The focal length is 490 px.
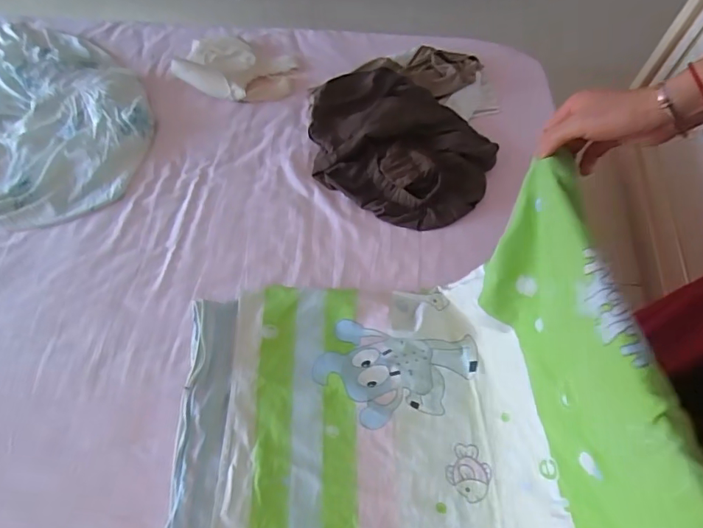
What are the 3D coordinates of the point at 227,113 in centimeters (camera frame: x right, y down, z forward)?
(-25.4, -30.6, 100.8)

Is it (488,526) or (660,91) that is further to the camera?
(488,526)

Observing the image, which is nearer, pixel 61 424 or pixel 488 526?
pixel 488 526

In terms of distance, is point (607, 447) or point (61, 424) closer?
point (607, 447)

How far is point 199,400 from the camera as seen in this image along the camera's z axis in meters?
0.745

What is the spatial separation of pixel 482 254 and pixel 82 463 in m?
0.706

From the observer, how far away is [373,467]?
2.326ft

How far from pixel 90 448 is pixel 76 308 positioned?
9.25 inches

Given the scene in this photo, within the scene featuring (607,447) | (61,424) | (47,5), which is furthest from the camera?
(47,5)

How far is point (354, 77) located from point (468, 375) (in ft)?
1.979

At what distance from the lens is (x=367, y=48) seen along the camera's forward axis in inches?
43.73

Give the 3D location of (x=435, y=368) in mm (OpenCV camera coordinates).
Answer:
(131, 163, 772)

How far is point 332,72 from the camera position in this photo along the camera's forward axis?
101.6cm

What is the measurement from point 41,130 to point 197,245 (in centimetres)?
39.4

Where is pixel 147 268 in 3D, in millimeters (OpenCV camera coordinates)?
(-355, 8, 859)

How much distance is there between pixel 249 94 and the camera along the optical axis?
99.7 cm

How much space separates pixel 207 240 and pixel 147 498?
0.415 m

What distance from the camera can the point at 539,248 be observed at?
1.937 ft

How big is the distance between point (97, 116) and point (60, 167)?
0.116m

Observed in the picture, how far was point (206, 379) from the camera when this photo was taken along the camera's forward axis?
0.755 meters

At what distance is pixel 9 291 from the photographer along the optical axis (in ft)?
2.717

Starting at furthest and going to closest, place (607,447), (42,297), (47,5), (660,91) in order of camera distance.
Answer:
(47,5)
(42,297)
(607,447)
(660,91)

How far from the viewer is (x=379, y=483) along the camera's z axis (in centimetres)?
69.9
